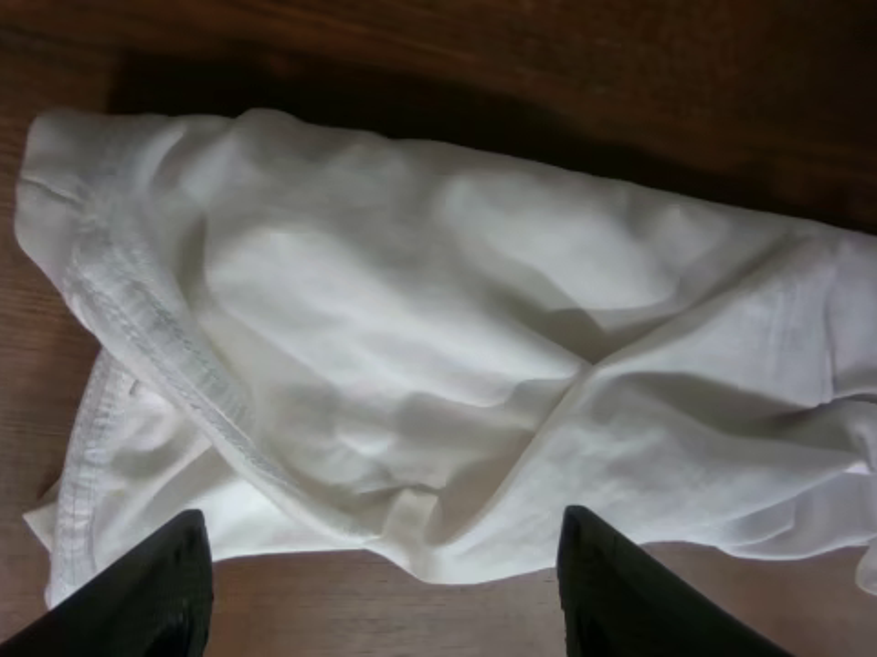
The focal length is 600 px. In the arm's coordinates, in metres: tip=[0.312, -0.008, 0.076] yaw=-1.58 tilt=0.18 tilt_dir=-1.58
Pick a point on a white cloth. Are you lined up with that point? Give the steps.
White cloth: at (446, 338)
Going straight down, the gripper lands at: (343, 354)
Offset right in the picture ~ 0.025 m
Offset up in the picture ~ 0.004 m
Picture right, in the arm's axes = (cos(yaw), sin(yaw)) = (cos(-1.58), sin(-1.58)) = (-0.009, -1.000)
Picture up, in the arm's axes = (-sin(yaw), cos(yaw)) = (1.000, -0.009)
Move = offset right * picture right + offset up * picture up = 0.025 * (-0.009, -1.000) + 0.004 * (1.000, -0.009) = (0.004, -0.025) m
Goal = tip + move = (0.312, -0.008) + (0.004, -0.025) = (0.316, -0.033) m
Distance to move = sqrt(0.004**2 + (-0.025)**2) = 0.025 m
Lined up (within 0.02 m)? 0.025 >= 0.02, so no
